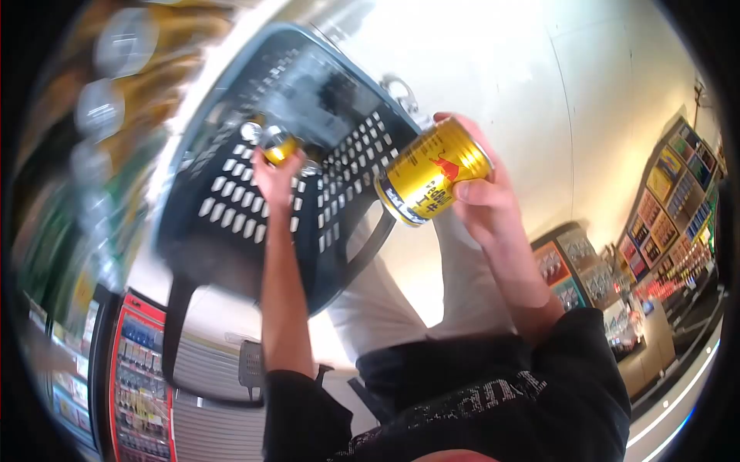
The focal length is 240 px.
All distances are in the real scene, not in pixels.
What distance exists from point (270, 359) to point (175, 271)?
0.254m

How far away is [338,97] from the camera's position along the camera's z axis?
678mm

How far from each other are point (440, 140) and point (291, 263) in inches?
12.20

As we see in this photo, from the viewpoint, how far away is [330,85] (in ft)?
2.107

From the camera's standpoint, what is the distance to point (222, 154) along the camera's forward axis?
51.5 cm

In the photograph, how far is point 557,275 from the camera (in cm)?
145.6

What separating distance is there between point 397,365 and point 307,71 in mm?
828

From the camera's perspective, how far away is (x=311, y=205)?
0.689 meters

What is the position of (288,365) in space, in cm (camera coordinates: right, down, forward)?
(-11.9, 19.1, 29.1)

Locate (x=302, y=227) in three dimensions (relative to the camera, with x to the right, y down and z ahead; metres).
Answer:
(-0.191, -0.016, 0.643)

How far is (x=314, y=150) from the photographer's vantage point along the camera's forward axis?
0.795 metres

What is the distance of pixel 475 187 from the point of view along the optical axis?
16.3 centimetres

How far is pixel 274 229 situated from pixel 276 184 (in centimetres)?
8.1

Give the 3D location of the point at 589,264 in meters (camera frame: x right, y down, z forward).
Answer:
(1.740, 0.243, 1.283)

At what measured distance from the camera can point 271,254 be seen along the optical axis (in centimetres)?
36.8

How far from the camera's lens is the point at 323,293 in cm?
51.1
